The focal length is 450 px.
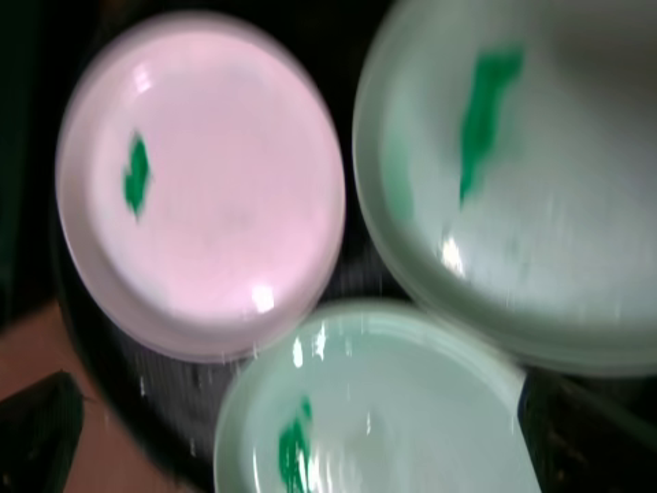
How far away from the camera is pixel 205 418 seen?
0.277m

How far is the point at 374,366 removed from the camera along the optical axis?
0.232 metres

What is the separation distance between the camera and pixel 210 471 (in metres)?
0.279

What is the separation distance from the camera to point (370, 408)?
9.19 inches

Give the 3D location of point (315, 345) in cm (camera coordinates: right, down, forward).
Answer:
(-0.7, 5.2, 23.5)

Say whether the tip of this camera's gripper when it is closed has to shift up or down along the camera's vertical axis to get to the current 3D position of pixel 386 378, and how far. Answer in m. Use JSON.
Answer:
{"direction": "down", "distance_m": 0.033}

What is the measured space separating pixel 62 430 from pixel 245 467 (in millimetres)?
188

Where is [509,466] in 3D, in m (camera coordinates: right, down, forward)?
(0.085, 0.103, 0.215)

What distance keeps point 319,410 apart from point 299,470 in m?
0.038

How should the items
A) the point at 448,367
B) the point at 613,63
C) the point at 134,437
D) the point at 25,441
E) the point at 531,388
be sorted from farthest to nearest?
the point at 134,437, the point at 448,367, the point at 613,63, the point at 531,388, the point at 25,441

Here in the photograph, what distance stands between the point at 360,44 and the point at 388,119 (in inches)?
1.72

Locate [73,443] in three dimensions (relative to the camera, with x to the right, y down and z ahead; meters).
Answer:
(-0.054, 0.042, 0.090)

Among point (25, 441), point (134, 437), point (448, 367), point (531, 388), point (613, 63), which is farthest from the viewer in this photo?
point (134, 437)

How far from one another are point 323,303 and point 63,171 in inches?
7.07

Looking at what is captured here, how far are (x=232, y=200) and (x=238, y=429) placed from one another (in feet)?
0.425

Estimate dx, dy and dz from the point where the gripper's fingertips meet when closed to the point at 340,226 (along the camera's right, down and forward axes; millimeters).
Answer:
(14, -44, 128)

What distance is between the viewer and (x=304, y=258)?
24.3 centimetres

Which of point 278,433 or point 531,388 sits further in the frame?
point 278,433

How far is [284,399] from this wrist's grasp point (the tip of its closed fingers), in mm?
158

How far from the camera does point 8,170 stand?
300 mm

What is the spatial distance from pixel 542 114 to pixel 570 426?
149 mm

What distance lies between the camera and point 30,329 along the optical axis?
31.9 centimetres

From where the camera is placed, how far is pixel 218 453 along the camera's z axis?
0.245 meters

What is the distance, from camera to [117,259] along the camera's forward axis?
281 millimetres

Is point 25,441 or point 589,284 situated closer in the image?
point 25,441

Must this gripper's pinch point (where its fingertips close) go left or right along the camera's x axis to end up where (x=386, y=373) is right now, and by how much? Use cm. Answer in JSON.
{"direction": "right", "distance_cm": 3.7}

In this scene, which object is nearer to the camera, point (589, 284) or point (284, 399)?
point (589, 284)
